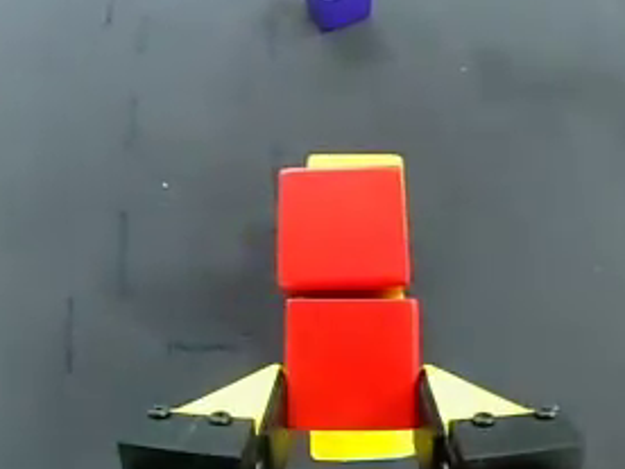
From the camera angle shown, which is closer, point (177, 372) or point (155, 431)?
point (155, 431)

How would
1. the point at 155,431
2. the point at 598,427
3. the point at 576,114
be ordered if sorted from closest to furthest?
the point at 155,431
the point at 598,427
the point at 576,114

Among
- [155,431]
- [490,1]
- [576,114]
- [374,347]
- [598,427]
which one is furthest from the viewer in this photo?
[490,1]

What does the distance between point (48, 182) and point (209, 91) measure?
113 mm

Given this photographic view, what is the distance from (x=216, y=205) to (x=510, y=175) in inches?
6.25

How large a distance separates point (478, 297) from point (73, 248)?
0.717ft

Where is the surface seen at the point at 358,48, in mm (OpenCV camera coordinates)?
(27, -110, 268)

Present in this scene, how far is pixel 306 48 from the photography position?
0.270 metres

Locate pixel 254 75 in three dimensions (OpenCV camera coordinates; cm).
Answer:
(-3.5, -9.2, 26.7)

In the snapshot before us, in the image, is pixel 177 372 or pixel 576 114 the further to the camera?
pixel 576 114

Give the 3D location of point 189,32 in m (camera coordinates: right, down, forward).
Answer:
(-0.081, -0.127, 0.279)

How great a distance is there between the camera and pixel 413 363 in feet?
0.336

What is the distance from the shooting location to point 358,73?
0.263 meters

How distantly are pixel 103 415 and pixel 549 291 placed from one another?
0.240m

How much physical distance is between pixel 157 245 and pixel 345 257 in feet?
0.538

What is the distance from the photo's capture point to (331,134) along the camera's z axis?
10.00 inches

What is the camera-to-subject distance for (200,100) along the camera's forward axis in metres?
0.264

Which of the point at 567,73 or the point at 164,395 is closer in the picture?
the point at 164,395

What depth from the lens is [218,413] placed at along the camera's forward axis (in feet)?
0.287

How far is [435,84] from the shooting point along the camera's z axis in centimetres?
25.9

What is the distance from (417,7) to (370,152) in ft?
0.360

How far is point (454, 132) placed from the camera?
0.820 ft

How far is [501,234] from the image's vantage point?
0.767 feet
